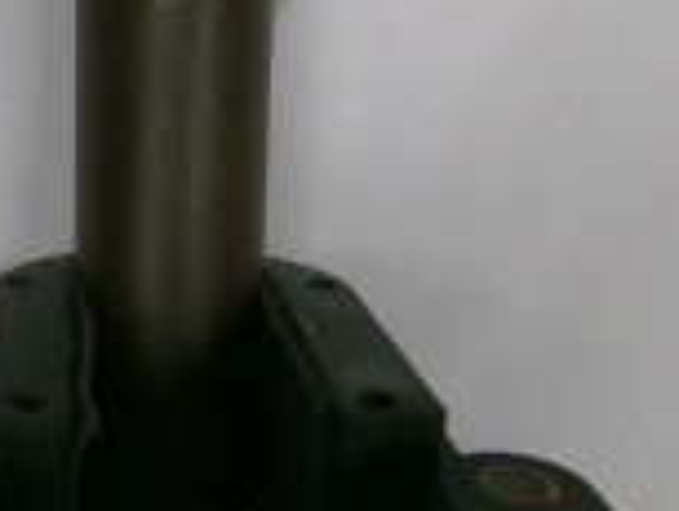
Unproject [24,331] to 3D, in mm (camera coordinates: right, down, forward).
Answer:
(-26, 6, 76)

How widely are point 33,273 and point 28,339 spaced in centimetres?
1.4

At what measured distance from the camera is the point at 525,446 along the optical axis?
0.393 feet

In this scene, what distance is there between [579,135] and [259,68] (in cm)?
4.4

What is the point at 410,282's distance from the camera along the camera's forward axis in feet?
0.37

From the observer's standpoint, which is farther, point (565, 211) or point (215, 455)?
point (565, 211)

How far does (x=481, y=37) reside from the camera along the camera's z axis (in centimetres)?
11.2

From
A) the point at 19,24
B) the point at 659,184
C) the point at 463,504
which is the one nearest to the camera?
the point at 463,504

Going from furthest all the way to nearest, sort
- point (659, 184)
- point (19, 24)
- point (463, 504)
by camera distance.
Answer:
point (659, 184)
point (19, 24)
point (463, 504)

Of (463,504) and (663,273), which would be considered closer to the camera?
(463,504)

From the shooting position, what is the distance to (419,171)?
11.2 cm

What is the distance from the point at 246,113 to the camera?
85mm

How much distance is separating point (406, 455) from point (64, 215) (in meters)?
0.05

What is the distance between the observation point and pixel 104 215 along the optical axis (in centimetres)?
8.2

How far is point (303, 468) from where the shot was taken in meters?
0.08

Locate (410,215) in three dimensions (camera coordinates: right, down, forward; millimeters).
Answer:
(7, -4, 112)

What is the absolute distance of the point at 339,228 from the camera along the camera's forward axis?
11.0 cm

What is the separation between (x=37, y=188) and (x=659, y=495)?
0.08 meters

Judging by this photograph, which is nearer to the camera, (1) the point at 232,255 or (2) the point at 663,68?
(1) the point at 232,255

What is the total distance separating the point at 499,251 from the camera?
0.12 metres

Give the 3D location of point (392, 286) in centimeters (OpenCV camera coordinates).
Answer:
(0.5, 0.4, 11.3)

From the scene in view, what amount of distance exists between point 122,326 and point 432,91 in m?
0.05
